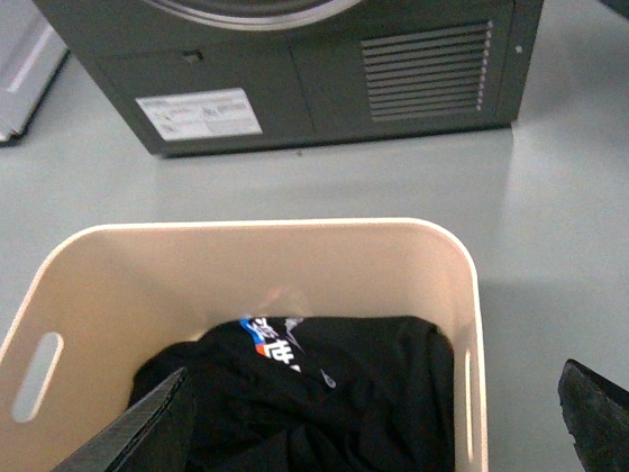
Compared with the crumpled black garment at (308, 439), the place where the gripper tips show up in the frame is higher.
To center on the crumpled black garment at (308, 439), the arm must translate left.
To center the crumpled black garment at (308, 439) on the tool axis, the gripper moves 0.028 m left and 0.271 m down.
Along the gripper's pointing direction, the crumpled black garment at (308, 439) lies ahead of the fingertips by 0.207 m.
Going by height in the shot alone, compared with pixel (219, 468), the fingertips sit higher.
